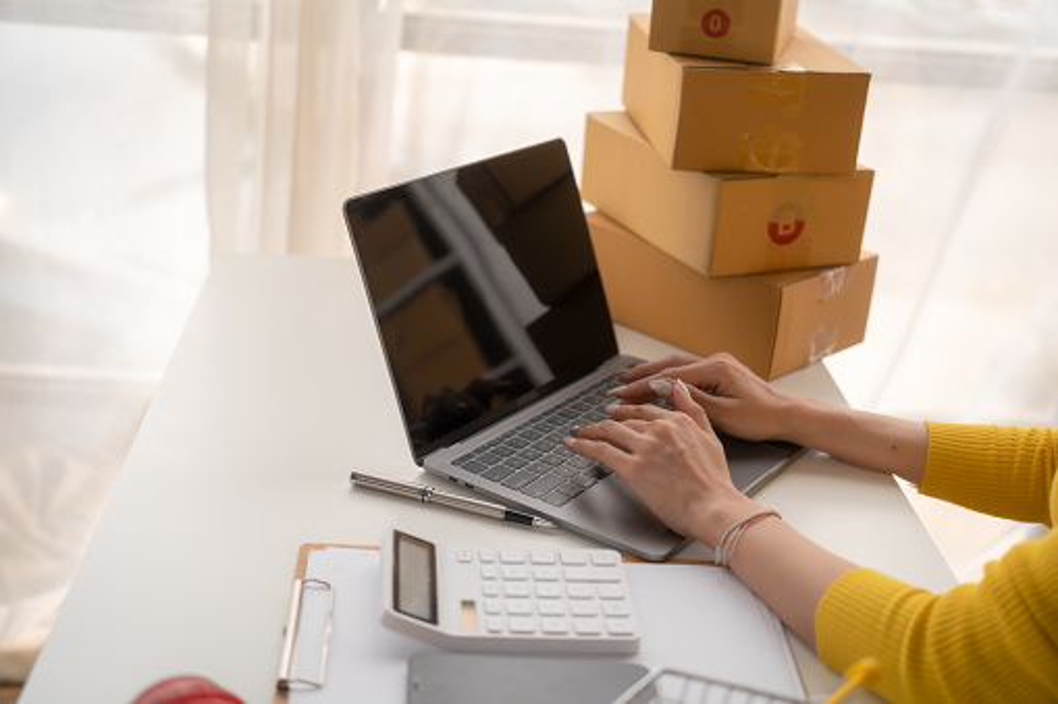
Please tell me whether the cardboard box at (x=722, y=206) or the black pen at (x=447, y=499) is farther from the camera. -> the cardboard box
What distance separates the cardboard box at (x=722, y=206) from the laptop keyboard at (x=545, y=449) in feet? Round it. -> 1 foot
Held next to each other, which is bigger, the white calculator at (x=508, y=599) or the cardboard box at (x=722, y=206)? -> the cardboard box
